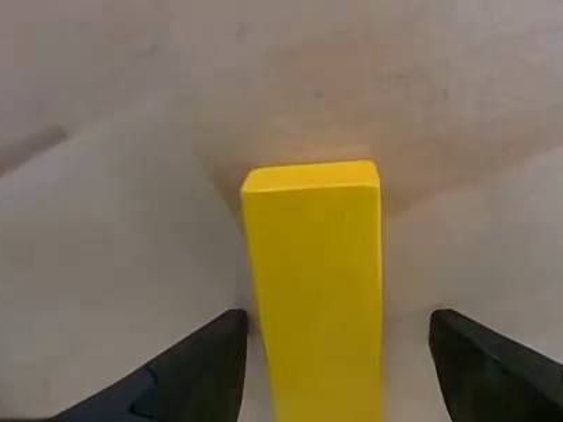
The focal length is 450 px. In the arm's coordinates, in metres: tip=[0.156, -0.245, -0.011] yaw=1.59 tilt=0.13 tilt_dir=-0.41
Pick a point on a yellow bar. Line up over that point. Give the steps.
Yellow bar: pixel (314, 313)
Where the gripper would land: (346, 332)
Gap right in the picture ~ -0.008 m
Gap up in the picture ~ 0.014 m
Picture right, in the arm's axes = (cos(yaw), sin(yaw)) = (cos(1.59), sin(1.59)) = (-0.019, 1.000)
Picture up, in the arm's axes = (-sin(yaw), cos(yaw)) = (-1.000, -0.019)
Move = gap right * picture right + gap up * picture up = -0.008 * (-0.019, 1.000) + 0.014 * (-1.000, -0.019) = (-0.014, -0.008) m
Goal = tip + move = (0.156, -0.245) + (-0.014, -0.008) = (0.142, -0.253) m
Length of the move = sqrt((-0.014)**2 + (-0.008)**2) = 0.016 m
Lined up before moving (within 0.02 m)? 0.016 < 0.02, so yes
